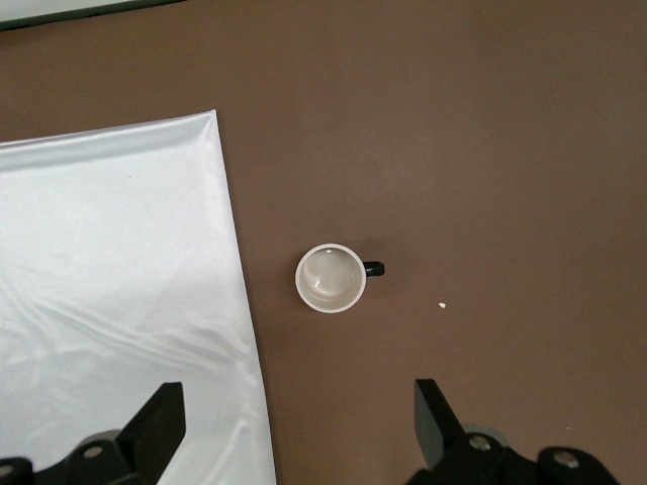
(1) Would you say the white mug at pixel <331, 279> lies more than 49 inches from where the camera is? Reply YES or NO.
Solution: NO.
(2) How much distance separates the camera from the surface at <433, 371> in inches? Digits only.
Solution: 24.7
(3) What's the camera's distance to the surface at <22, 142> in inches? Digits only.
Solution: 23.4
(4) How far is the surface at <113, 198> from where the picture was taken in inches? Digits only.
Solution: 23.8
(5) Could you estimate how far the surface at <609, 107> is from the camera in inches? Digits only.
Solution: 23.7
